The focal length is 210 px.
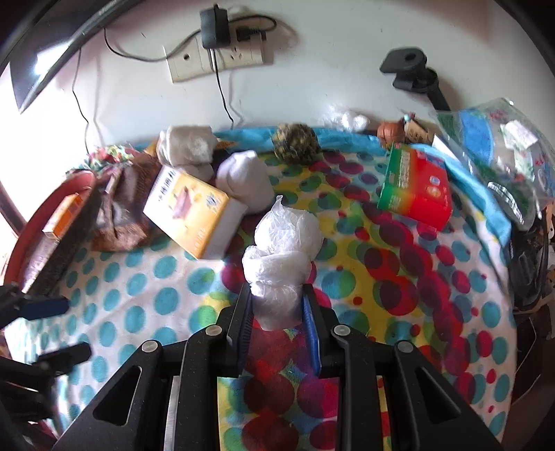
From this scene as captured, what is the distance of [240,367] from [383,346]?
2.21 inches

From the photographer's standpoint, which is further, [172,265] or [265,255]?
[172,265]

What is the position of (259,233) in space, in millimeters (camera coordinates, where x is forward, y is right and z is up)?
(126, -10, 1)

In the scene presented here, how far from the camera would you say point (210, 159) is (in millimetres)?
219

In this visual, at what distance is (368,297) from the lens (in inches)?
5.35

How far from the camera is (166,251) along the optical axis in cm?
18.2

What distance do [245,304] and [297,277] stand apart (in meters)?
0.03

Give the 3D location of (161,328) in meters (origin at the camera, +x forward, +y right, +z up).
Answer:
(0.134, -0.088, -0.070)

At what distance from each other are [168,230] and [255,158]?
94 millimetres

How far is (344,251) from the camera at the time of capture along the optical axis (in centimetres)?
16.3

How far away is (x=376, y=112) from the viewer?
298mm

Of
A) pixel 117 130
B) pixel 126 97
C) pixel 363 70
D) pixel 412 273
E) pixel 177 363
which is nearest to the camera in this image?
pixel 177 363

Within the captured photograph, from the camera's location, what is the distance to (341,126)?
0.959 feet

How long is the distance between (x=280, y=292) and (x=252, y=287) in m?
0.02

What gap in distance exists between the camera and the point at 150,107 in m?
0.32

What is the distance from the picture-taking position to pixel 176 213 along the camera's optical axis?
0.513 feet

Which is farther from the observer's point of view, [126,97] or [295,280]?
[126,97]
